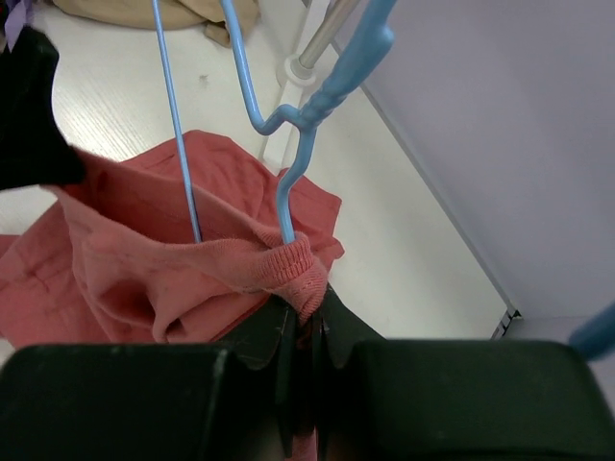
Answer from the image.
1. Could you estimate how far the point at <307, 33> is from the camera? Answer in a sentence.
The camera is 60.9 cm from the point at <307, 33>.
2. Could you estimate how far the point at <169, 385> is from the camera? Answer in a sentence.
The camera is 3.3 cm from the point at <169, 385>.
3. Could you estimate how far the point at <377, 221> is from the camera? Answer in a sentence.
The camera is 60.7 cm from the point at <377, 221>.
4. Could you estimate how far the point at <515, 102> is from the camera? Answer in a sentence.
The camera is 54.7 cm from the point at <515, 102>.
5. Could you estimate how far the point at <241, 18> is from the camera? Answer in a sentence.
The camera is 53.4 cm from the point at <241, 18>.
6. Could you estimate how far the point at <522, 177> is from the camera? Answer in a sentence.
The camera is 60.0 cm from the point at <522, 177>.
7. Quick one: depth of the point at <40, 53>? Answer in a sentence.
It's about 18.8 cm away.
